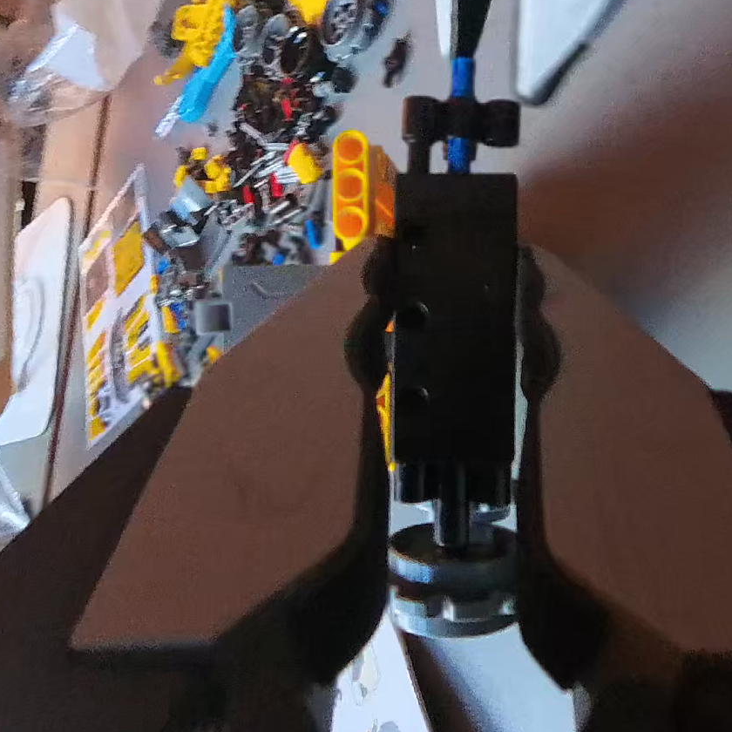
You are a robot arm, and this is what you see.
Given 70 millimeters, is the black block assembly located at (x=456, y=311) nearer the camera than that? no
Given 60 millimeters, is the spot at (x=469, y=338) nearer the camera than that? no
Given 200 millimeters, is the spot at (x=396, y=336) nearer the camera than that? yes
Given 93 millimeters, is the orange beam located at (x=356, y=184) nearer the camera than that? no
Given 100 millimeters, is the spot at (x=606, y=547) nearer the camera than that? yes
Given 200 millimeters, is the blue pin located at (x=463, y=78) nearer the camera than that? yes
